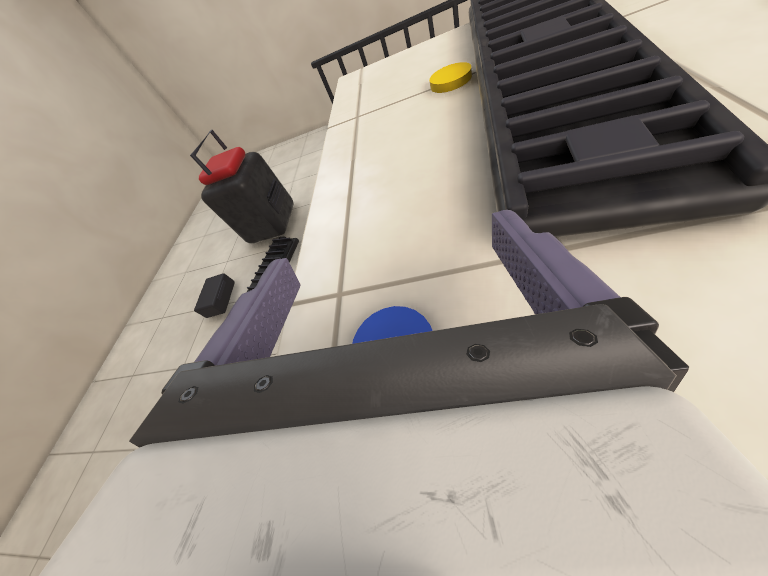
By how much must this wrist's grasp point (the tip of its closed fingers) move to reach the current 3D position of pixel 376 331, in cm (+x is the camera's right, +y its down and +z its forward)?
(-0.7, 4.7, 2.1)

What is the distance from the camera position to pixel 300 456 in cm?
4.9

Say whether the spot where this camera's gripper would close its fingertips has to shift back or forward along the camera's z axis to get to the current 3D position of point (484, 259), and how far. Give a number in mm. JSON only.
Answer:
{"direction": "forward", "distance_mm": 36}

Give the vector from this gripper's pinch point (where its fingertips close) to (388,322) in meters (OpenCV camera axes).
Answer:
(0.001, 0.042, 0.022)

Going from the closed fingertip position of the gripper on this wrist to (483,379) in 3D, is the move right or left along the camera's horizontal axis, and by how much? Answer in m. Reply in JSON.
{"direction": "right", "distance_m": 0.017}

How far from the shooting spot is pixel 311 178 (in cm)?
196.8

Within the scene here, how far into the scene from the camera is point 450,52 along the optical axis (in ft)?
1.332

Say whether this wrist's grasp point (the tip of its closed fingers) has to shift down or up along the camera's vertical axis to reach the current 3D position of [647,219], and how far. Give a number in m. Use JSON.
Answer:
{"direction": "up", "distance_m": 0.019}

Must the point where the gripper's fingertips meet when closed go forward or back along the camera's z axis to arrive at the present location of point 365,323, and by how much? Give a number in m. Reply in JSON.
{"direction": "forward", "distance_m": 0.027}

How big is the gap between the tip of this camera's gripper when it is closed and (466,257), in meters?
0.070

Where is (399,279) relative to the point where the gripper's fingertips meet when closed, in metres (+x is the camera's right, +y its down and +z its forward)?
(0.009, 0.014, 0.051)

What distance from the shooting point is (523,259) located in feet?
0.342

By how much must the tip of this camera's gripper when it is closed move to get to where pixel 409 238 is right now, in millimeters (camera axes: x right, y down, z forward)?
(19, -20, 70)

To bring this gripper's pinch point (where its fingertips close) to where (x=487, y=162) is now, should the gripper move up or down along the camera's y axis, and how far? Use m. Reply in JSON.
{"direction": "up", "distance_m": 0.091}

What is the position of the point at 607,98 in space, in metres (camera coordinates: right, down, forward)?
(0.153, -0.130, 0.188)

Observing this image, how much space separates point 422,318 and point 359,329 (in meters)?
0.041

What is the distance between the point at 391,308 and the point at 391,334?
1.8 centimetres

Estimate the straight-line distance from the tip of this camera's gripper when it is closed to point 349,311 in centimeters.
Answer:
6.7

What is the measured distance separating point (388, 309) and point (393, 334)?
0.018 meters

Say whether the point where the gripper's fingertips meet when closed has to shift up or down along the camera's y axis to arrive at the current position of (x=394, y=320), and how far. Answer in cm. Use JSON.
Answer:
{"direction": "down", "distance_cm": 4.0}
